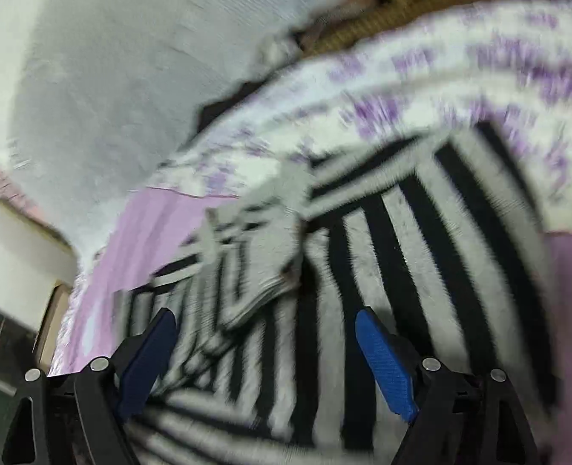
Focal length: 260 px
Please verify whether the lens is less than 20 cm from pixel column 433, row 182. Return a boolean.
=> True
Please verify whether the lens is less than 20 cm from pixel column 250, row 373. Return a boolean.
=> True
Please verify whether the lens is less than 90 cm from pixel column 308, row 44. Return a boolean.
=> True
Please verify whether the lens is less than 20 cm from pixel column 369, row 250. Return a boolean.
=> True
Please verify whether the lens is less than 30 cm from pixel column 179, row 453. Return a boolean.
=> True
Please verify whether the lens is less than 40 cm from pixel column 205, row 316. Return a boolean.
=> True
